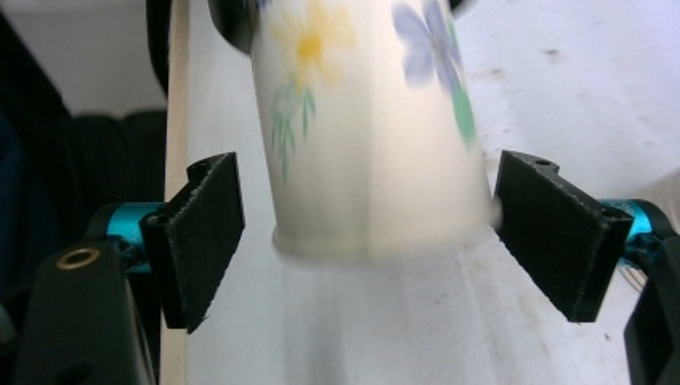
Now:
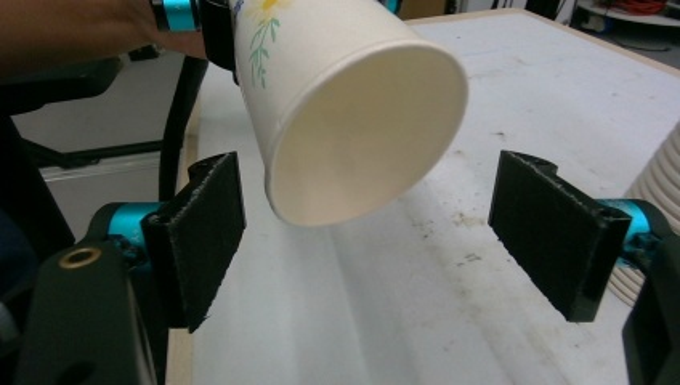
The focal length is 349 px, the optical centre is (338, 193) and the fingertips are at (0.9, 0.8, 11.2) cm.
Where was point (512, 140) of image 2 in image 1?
[564, 63]
